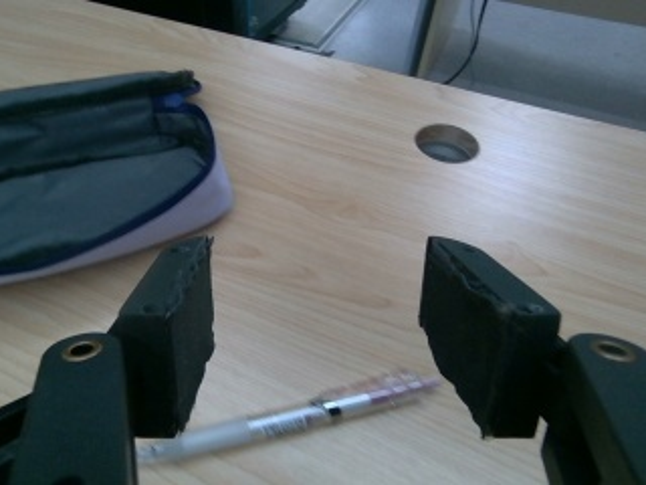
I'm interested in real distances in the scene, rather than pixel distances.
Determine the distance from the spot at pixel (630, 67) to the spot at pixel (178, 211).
2.003 m
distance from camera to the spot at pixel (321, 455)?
0.202 m
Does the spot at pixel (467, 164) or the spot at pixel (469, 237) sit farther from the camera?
the spot at pixel (467, 164)
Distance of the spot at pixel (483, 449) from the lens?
0.211 m
